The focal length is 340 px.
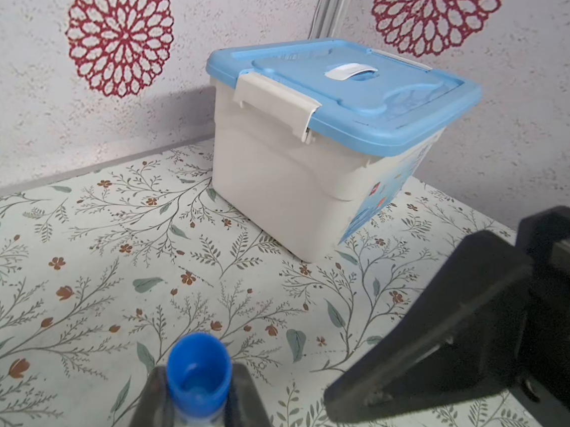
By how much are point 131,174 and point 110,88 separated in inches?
5.06

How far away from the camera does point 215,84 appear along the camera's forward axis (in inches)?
15.69

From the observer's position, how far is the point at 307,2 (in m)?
0.700

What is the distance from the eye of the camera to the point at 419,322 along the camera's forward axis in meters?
0.127

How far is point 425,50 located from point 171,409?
2.430 ft

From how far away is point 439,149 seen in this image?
0.726 metres

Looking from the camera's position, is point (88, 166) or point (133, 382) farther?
point (88, 166)

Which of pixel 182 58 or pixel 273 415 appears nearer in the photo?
pixel 273 415

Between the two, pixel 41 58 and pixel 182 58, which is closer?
pixel 41 58

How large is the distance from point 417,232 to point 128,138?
474 mm

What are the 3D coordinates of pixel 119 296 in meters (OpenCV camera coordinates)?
(-0.167, 0.079, 0.318)

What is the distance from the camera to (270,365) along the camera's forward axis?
12.68 inches

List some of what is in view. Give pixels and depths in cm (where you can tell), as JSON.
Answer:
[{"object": "blue cap", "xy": [198, 376], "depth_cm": 8.6}, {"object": "blue lid", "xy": [338, 103]}]

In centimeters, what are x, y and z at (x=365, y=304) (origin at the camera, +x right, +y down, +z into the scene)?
(8.3, 9.4, 41.6)

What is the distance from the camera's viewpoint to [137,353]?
0.935 feet

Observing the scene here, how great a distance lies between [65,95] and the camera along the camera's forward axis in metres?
0.409

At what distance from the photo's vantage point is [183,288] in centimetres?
35.0

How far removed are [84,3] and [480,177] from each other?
702 mm
